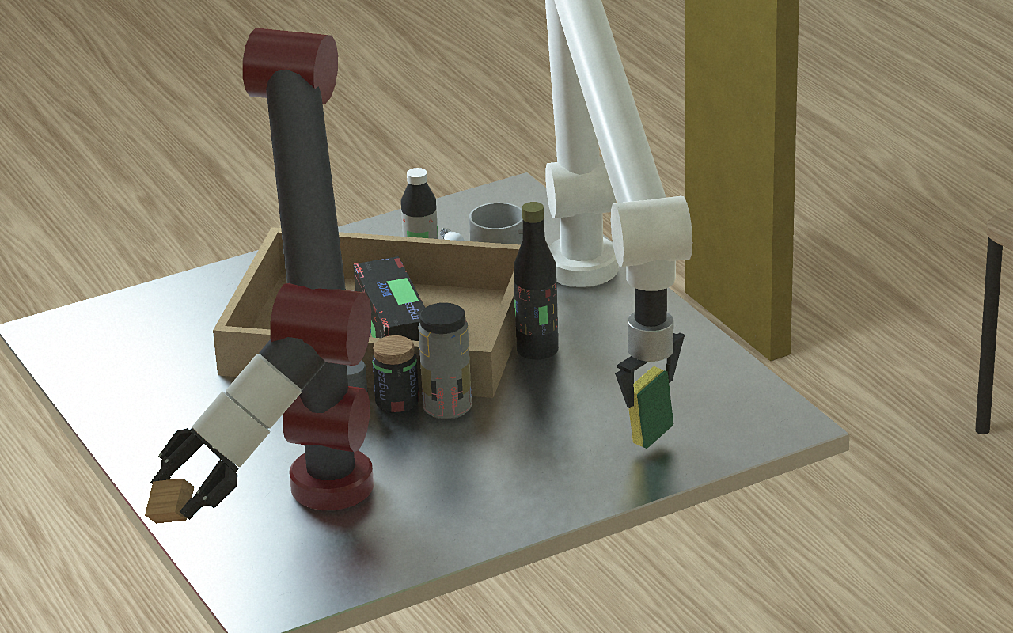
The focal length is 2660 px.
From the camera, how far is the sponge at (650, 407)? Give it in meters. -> 3.53
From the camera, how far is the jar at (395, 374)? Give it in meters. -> 3.63
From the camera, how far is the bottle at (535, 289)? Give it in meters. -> 3.72
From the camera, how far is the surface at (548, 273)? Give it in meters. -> 3.71
